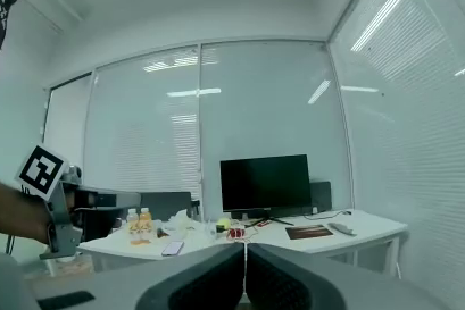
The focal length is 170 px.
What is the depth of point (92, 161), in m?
1.42
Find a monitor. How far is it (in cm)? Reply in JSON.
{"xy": [265, 184], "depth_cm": 117.3}
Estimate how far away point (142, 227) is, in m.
0.86
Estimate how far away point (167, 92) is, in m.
1.44
